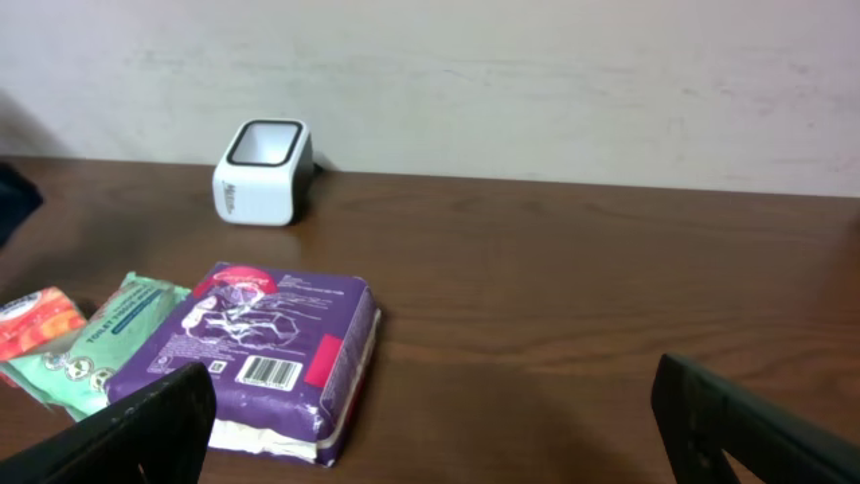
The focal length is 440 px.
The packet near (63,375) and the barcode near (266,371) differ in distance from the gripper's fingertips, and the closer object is the barcode.
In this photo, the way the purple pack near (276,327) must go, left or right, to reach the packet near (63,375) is left.
